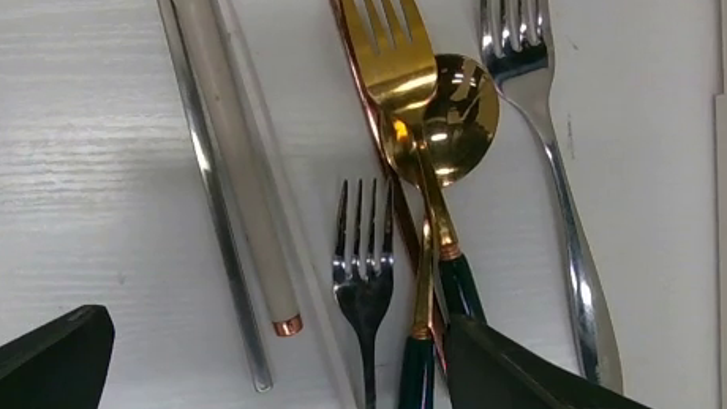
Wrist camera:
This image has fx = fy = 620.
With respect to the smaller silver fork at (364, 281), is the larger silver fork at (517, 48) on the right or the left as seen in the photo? right
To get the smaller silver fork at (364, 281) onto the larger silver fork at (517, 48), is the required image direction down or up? up
